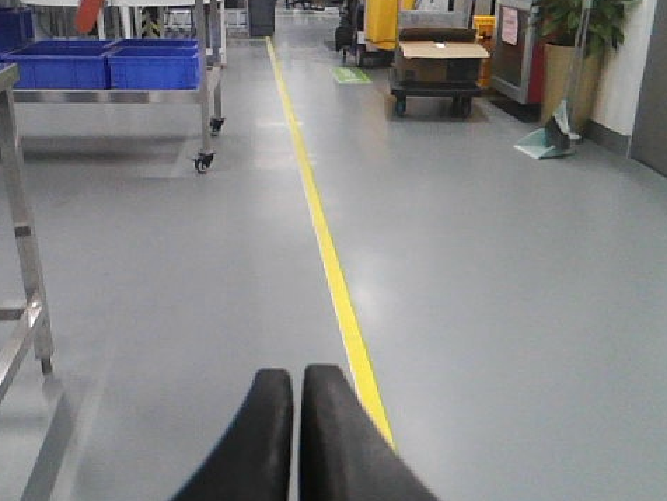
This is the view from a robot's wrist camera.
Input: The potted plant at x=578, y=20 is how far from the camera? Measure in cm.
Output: Roughly 377 cm
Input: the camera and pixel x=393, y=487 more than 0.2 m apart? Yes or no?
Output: No
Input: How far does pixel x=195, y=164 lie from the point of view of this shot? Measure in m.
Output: Roughly 3.40 m
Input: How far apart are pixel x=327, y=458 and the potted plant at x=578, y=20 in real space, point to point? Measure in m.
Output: Roughly 4.10 m
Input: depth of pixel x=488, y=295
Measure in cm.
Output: Roughly 225 cm
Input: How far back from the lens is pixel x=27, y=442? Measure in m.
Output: Roughly 1.54 m
